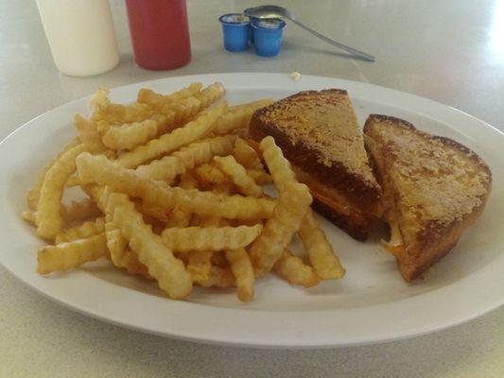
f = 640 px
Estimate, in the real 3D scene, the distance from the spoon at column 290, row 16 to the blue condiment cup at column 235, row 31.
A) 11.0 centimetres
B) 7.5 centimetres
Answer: B
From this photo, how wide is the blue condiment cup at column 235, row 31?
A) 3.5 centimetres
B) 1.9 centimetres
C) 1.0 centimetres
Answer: A
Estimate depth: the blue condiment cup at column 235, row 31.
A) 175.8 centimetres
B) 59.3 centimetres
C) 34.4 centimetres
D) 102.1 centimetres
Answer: B
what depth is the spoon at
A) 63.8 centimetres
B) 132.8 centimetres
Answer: A
